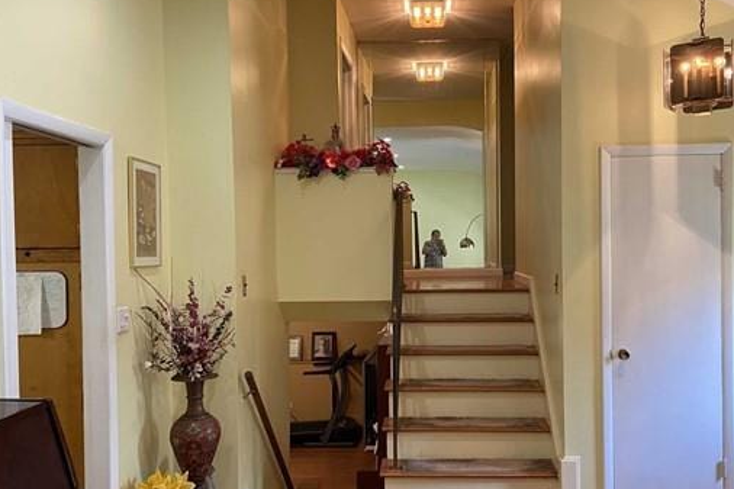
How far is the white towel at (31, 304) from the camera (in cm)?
311.5
